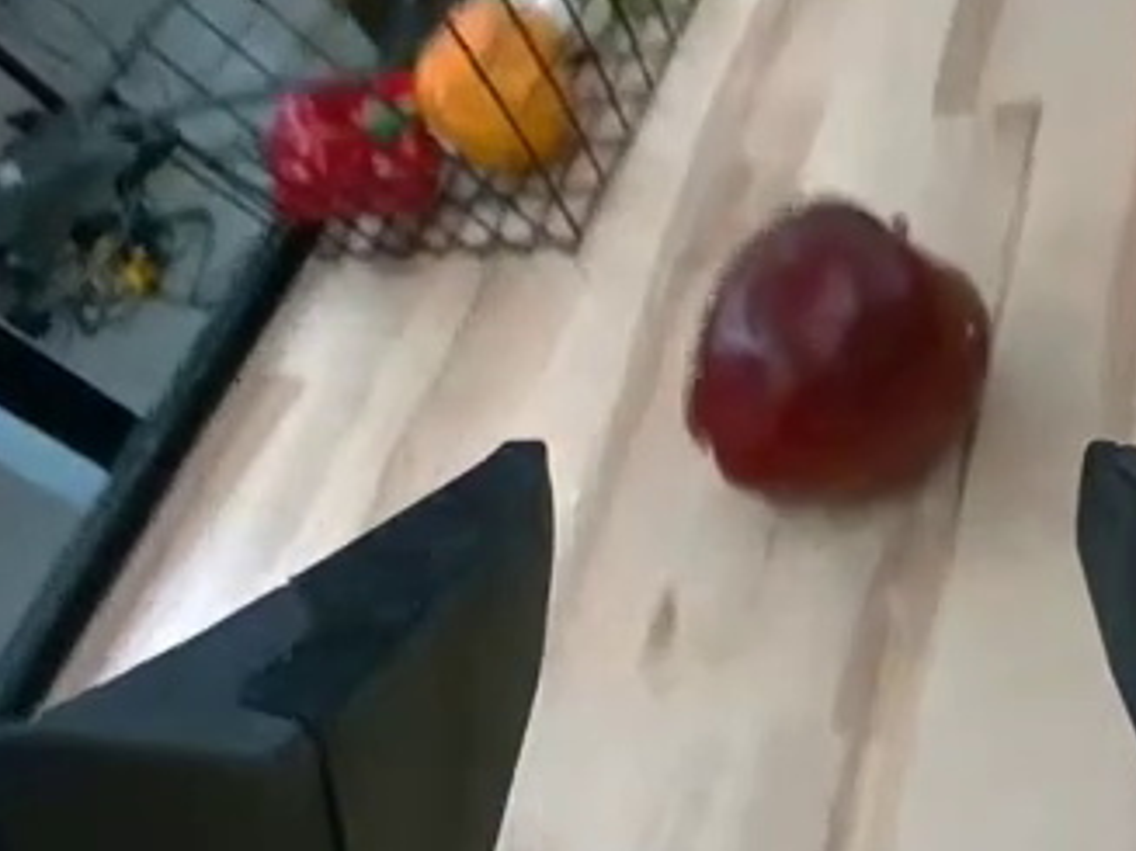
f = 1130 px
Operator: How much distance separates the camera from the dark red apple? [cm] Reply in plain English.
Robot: The depth is 28.4 centimeters.
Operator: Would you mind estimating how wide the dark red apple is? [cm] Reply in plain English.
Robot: Just about 7.6 centimeters.
